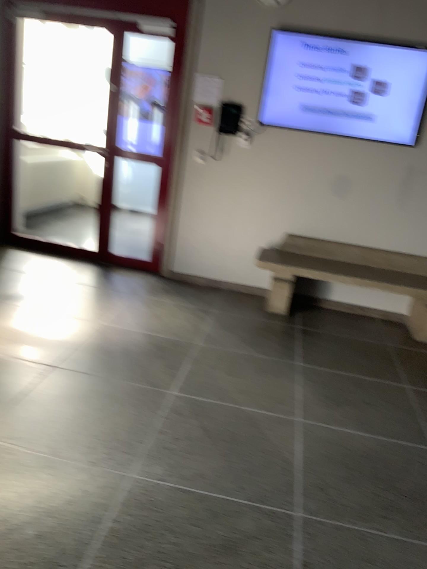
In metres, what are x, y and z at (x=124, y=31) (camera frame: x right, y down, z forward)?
(-0.76, -2.13, 4.04)

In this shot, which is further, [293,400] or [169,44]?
[169,44]

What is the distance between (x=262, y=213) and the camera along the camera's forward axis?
4.26 m

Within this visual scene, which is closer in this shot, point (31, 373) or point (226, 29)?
point (31, 373)

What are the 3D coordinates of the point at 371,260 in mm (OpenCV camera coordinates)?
(1343, -195, 4090)

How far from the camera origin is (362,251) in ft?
13.6

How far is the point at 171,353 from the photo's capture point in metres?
3.04

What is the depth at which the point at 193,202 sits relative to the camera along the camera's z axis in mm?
4355

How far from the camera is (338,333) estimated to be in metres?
3.80

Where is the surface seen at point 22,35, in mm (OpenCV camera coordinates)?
(-1720, -2213, 4277)

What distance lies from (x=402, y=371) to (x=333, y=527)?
5.55ft

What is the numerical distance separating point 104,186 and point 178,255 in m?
0.99

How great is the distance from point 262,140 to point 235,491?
2.99m

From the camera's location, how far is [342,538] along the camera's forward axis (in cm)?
180

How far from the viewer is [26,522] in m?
1.68

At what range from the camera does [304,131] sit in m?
3.98

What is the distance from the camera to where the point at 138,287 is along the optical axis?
4.15 meters

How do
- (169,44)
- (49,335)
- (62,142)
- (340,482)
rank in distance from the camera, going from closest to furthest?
(340,482) < (49,335) < (169,44) < (62,142)

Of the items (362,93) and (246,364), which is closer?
(246,364)

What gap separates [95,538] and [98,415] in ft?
2.34

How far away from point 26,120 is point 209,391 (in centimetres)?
334

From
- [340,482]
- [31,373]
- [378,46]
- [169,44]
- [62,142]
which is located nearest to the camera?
[340,482]

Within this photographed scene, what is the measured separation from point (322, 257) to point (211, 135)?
1427 mm
